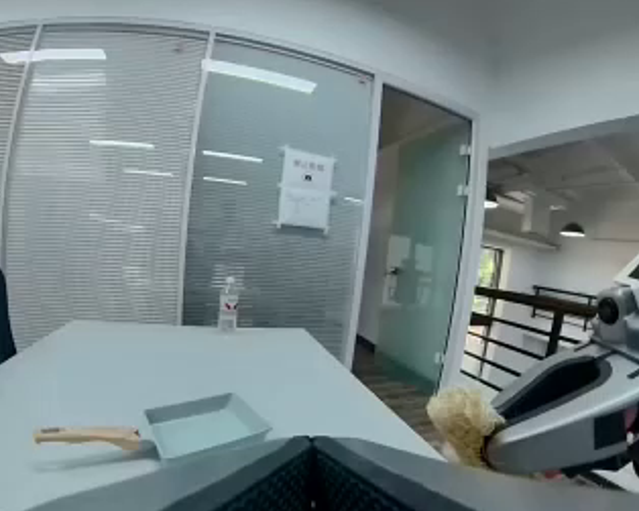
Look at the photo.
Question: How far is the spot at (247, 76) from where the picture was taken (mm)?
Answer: 1595 mm

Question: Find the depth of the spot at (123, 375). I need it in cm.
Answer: 61.2 cm

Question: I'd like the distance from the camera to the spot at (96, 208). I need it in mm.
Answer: 1324 mm

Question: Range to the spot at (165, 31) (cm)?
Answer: 141.4 cm

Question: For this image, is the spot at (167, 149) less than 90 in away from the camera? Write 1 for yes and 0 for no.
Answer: 1

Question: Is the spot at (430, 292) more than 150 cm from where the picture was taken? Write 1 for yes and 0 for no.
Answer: 1

